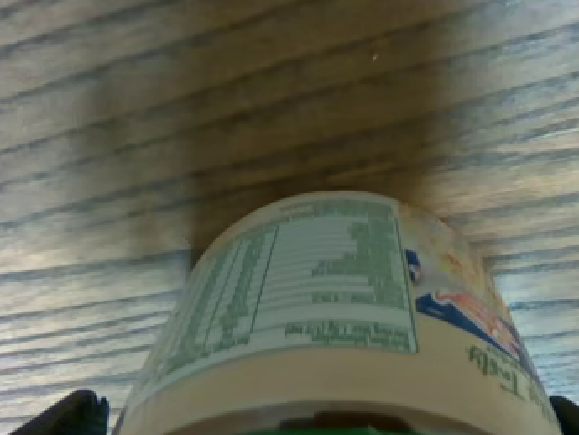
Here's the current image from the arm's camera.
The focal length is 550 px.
### From where this photo was taken, how far away is pixel (78, 7)? Round it. Spell it out.
ten centimetres

### What distance separates pixel (386, 113) from the camera? Round it. Spell it out.
ten centimetres

### Camera-to-pixel (170, 37) range? Round it. Spell it out.
ten centimetres

### How far back from the lens is pixel (304, 98)? Round it. Spell it out.
ten centimetres

### dist pixel (497, 36) to pixel (170, 37)? Round it. Spell it out.
six centimetres

